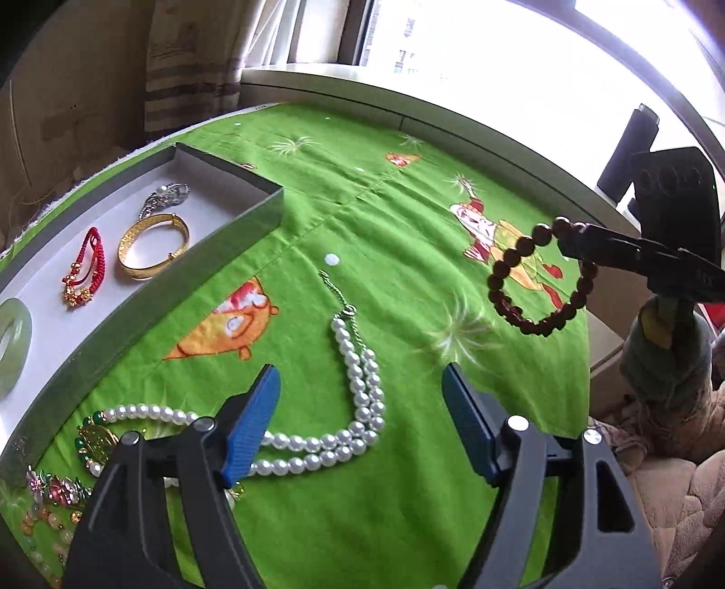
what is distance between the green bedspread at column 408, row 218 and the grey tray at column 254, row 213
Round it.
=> About 13 cm.
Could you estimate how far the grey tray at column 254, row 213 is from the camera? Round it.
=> About 16 cm.
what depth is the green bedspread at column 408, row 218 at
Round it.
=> About 23 cm.
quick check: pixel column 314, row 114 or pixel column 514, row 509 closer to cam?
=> Pixel column 514, row 509.
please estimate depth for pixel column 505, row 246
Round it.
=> About 25 cm.
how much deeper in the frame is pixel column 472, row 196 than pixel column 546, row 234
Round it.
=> About 19 cm.
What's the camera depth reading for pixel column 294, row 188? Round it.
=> About 23 cm.
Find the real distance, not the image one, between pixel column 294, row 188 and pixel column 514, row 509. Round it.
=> About 26 cm.
